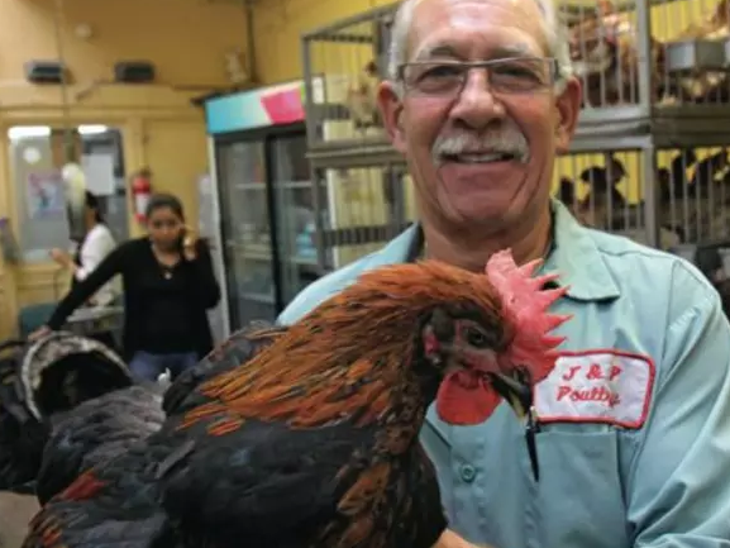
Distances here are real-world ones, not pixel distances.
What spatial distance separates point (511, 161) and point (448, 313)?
1.28ft

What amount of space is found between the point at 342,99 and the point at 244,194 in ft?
11.0

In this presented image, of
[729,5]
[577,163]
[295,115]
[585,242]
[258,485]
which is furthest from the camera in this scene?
[295,115]

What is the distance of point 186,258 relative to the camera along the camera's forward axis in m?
4.62

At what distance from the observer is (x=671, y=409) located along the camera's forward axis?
1.10m

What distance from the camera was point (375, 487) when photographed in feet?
2.78

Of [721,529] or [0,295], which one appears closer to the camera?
[721,529]

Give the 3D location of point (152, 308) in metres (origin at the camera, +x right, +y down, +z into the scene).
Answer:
(-1.08, 0.17, 4.52)

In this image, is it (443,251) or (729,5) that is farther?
(729,5)

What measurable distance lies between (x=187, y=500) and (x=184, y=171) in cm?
743

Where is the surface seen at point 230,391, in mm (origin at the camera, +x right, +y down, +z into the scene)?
(-146, 128, 971)

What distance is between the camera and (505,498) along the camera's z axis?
1186 millimetres

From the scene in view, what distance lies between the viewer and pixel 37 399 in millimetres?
2651

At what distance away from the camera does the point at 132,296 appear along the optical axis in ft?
14.8

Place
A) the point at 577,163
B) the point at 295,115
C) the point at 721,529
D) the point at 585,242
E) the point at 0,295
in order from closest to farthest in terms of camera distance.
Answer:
the point at 721,529 → the point at 585,242 → the point at 577,163 → the point at 295,115 → the point at 0,295

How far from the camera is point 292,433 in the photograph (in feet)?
2.85

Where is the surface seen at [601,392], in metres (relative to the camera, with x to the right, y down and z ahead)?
(0.30, 0.15, 1.14)

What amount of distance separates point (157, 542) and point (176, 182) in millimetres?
7270

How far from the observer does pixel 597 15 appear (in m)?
2.58

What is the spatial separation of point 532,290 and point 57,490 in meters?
0.76

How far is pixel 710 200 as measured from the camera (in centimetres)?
268

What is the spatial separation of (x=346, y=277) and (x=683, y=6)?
272cm

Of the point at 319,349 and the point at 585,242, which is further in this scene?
the point at 585,242
